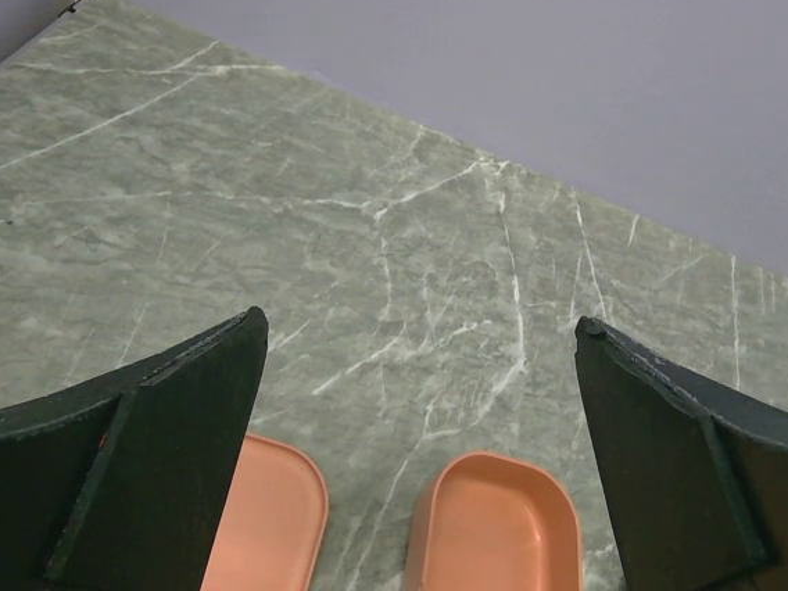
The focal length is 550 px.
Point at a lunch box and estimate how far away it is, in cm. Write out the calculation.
Pixel: (498, 536)
Edge pixels: (411, 520), (577, 520)
Size in pixels = 577 − 411 = 166 px
Physical size ≈ 10.9 cm
Distance from the camera = focal length × physical size / size in pixels = 550 × 10.9 / 166 = 36.1 cm
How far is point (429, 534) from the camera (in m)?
0.308
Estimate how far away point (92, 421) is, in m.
0.077
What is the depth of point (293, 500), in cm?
32.3
